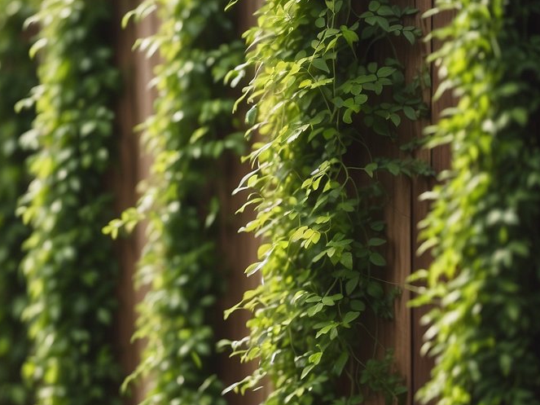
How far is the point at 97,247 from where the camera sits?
3781mm

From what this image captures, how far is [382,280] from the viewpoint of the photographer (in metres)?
2.73

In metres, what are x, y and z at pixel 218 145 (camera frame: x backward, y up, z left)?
(-3.13, 0.15, 0.14)

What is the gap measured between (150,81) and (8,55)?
1051 mm

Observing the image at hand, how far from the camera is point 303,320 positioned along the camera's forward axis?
9.00ft

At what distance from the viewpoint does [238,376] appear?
3262 millimetres

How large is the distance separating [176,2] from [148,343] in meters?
1.06

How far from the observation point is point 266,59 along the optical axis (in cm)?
273

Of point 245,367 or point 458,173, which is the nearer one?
point 458,173

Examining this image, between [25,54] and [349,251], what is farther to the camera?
[25,54]

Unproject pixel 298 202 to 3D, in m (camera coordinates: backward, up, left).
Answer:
(-2.69, 0.00, -0.07)

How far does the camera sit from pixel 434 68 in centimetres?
264

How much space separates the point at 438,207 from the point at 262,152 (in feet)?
1.45

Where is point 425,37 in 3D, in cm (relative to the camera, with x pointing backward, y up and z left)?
(-257, 36, -34)

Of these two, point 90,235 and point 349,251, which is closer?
point 349,251

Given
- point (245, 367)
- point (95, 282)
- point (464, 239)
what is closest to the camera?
point (464, 239)

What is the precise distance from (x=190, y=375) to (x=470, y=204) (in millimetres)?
1142

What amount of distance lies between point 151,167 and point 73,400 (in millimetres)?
923

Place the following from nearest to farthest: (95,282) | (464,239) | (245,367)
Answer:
(464,239)
(245,367)
(95,282)

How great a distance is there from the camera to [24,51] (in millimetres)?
4365

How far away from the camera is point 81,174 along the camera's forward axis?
3724 millimetres

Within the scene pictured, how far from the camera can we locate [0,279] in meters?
4.43

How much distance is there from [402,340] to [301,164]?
47 cm
